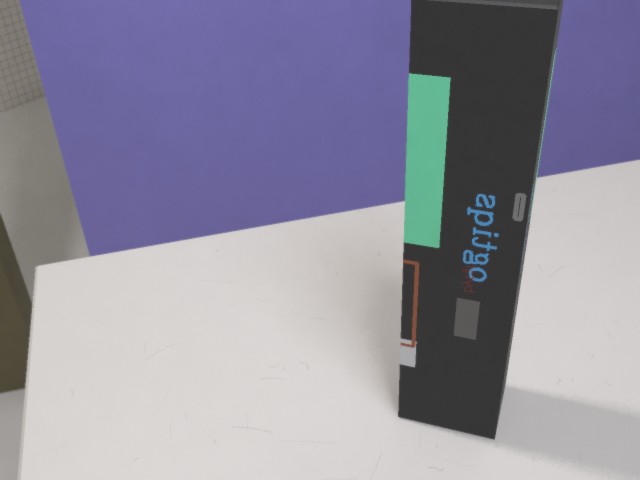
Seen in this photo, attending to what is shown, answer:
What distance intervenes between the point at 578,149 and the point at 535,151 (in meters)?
0.671

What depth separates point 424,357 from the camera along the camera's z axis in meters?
0.312

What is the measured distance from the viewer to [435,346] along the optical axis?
0.307 metres

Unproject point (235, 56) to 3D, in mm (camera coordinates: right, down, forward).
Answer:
(-79, -171, 704)

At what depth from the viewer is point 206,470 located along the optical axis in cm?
32.1

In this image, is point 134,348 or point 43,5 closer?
point 134,348

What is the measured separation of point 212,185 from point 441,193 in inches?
21.11

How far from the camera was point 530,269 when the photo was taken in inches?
16.59

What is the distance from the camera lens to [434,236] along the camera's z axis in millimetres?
275

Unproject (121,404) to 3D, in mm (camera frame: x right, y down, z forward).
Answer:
(-93, 77, 353)

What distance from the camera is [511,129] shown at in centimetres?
24.1

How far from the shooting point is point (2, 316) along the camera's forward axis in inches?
55.41

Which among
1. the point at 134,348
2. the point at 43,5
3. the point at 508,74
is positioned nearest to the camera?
the point at 508,74

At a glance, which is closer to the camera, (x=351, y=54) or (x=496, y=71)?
(x=496, y=71)

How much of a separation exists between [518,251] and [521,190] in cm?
2.5

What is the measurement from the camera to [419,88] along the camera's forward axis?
0.244 m

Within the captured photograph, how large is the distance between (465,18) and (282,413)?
19.7 cm

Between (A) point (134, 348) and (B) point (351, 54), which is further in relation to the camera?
(B) point (351, 54)

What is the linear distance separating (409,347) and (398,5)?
0.485 metres

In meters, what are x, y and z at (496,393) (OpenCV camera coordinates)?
(0.073, 0.063, 0.310)

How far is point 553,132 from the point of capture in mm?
847

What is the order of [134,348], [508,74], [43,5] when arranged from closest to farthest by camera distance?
[508,74], [134,348], [43,5]

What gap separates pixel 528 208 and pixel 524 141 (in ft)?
0.084
